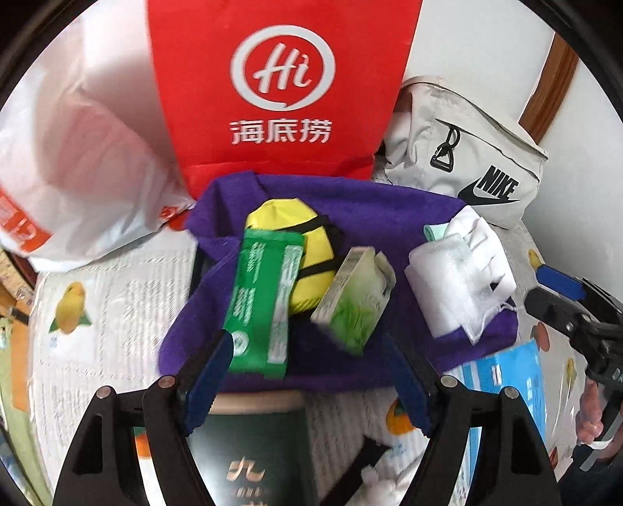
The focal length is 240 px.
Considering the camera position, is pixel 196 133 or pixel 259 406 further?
pixel 196 133

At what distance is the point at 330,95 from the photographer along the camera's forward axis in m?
0.173

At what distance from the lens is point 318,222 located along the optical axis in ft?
0.747

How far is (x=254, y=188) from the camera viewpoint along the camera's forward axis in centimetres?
23.5

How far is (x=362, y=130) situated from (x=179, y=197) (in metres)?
0.224

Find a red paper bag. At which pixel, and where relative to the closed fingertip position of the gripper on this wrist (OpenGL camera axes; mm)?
(280,90), offset (-23, 191, -32)

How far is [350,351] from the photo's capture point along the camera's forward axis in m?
0.180

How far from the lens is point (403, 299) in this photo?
23.0 centimetres

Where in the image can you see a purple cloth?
(370, 202)

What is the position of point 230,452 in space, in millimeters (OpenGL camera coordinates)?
(-44, -104, -102)

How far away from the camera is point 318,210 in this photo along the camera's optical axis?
26.6cm

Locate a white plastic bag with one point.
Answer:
(78,164)

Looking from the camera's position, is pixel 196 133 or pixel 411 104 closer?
pixel 196 133

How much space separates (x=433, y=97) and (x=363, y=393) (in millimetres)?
346

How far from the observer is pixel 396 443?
16.4 centimetres

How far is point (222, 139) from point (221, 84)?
0.201ft

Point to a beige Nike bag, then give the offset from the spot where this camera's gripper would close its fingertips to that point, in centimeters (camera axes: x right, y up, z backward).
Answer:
[479, 156], offset (23.3, 19.0, -10.3)

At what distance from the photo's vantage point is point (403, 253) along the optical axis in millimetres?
258

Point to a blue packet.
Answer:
[521, 367]

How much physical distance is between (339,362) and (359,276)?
2.98 inches

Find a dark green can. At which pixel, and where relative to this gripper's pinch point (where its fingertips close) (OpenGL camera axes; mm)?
(249,459), offset (-33, -73, 29)

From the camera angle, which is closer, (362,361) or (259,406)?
(259,406)

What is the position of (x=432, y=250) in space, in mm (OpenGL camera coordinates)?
(126, 21, -218)
